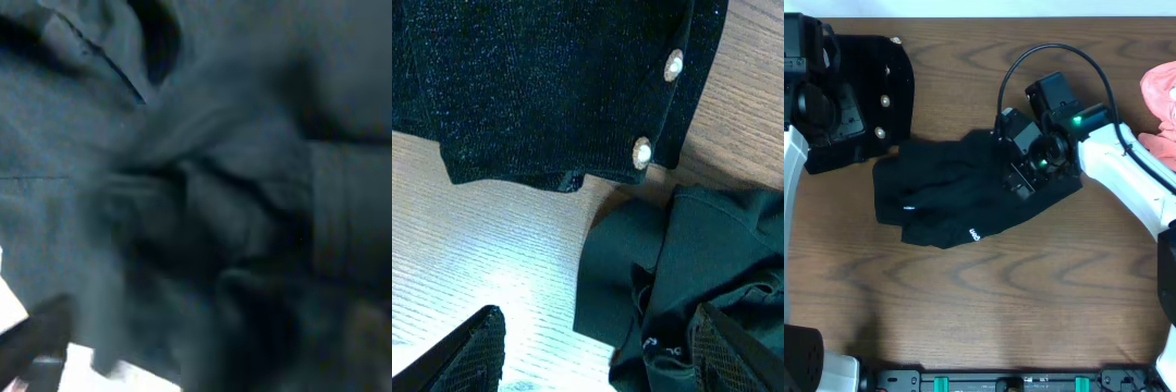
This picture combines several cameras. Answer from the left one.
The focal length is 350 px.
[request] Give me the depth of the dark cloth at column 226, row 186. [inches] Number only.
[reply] 5.9
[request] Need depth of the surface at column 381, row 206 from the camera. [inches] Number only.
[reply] 5.4
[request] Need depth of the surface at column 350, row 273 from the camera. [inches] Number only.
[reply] 5.5
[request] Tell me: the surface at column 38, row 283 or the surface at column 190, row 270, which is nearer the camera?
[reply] surface at column 190, row 270
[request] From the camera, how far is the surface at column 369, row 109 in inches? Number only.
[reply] 5.6
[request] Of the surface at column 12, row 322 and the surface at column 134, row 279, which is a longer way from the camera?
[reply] surface at column 12, row 322
